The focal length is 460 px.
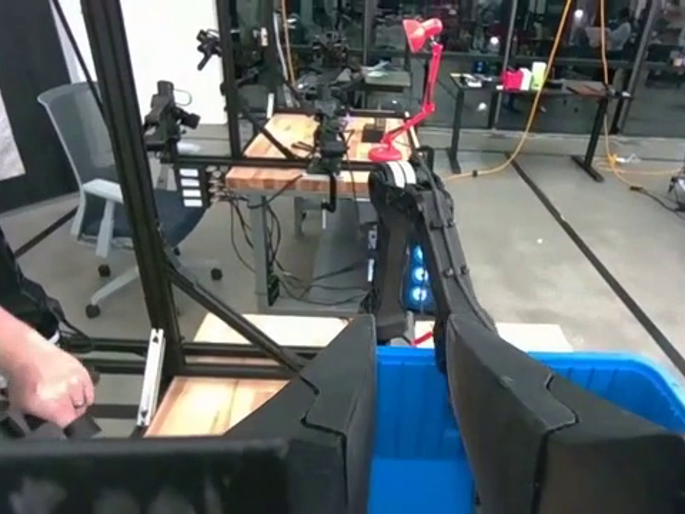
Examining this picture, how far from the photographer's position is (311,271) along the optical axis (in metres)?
2.663

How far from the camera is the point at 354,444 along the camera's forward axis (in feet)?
0.201

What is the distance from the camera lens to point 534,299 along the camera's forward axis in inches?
103.19

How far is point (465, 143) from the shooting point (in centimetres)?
498.6

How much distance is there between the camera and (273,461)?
35mm

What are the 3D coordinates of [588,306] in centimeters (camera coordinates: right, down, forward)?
(141.8, 28.3, 256.3)

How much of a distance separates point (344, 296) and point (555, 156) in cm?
373.0

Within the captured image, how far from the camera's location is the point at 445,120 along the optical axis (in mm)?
4983

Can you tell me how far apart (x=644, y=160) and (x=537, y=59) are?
1.618 m

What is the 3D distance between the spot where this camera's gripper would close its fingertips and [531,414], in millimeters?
45

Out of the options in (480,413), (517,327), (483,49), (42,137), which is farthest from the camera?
(483,49)

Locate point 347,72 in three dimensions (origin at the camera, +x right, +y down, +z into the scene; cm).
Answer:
(3.9, -118.3, 296.7)

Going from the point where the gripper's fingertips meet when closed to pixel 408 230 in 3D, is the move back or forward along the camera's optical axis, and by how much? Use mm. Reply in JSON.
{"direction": "forward", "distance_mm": 552}

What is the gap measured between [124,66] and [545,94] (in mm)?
4636

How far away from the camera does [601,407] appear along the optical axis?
0.063 metres

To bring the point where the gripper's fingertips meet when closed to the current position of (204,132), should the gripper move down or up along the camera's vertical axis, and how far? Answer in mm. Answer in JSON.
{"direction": "up", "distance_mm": 576}

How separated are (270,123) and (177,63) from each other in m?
0.693

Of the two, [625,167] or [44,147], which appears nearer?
[44,147]

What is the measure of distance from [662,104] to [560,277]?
10.526 ft

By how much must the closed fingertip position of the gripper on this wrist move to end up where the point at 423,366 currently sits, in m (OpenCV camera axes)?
(0.092, 0.130, 0.516)

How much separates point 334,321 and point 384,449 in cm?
34.9

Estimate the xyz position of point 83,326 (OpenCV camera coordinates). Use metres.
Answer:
(-1.249, 0.336, 2.341)

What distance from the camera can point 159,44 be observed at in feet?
8.742

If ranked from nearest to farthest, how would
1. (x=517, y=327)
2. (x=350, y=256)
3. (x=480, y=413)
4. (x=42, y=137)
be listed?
1. (x=480, y=413)
2. (x=517, y=327)
3. (x=350, y=256)
4. (x=42, y=137)

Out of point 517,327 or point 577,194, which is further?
point 577,194

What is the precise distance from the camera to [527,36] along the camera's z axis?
4.466 m

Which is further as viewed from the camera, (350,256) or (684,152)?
(684,152)
